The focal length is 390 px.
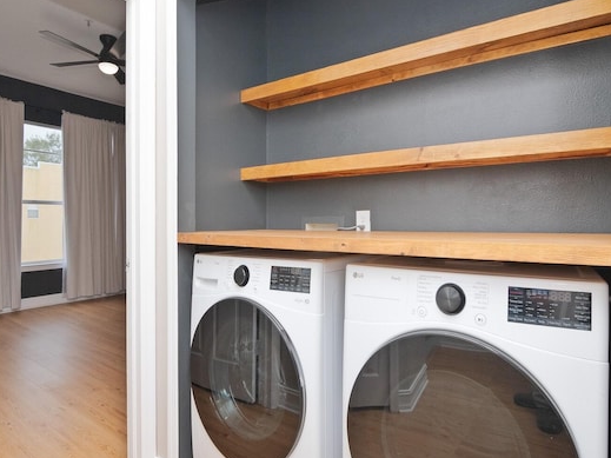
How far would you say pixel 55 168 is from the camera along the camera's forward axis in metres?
4.71

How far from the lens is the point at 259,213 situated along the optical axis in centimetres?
199

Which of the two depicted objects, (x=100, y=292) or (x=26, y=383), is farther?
(x=100, y=292)

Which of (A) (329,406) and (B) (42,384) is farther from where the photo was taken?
(B) (42,384)

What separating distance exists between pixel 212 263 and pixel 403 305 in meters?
0.70

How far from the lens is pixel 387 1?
5.61 ft

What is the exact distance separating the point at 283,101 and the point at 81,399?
2.10 metres

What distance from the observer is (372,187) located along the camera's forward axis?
1752 mm

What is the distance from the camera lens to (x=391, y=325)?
1039mm

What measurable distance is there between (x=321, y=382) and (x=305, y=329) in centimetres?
16

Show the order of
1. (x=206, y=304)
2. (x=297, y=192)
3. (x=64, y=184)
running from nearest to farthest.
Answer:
1. (x=206, y=304)
2. (x=297, y=192)
3. (x=64, y=184)

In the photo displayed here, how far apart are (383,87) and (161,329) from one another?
54.9 inches

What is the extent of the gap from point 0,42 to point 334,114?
3429mm

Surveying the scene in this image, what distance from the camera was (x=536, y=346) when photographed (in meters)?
0.87

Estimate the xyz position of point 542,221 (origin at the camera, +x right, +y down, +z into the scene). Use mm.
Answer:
(829, -27, 1410)

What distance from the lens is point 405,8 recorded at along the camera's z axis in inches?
65.5

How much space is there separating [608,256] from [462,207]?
0.78 metres

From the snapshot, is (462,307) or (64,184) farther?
(64,184)

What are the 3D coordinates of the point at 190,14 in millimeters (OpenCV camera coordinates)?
(-467, -864, 1515)

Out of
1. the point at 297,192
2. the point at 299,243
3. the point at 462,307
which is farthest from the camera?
the point at 297,192

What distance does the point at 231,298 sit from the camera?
1337 mm

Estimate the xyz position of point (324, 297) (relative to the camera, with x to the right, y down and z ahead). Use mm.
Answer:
(54, 204, 1175)

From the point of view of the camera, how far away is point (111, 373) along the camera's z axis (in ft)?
8.73
